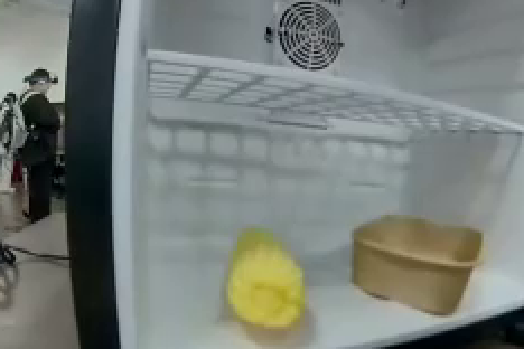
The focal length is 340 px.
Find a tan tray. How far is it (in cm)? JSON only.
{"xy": [415, 265], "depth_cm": 25.3}
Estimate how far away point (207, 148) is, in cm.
36.4
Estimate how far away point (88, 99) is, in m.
0.13
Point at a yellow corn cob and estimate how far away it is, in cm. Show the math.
Location: (263, 283)
Edge pixels: (227, 284), (303, 284)
Apparent span = 303 − 227 = 76 px
Physical span ≈ 4.6 cm
Distance = focal length × physical span ÷ apparent span = 340 × 4.6 ÷ 76 = 20.6 cm
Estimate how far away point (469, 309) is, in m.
0.27
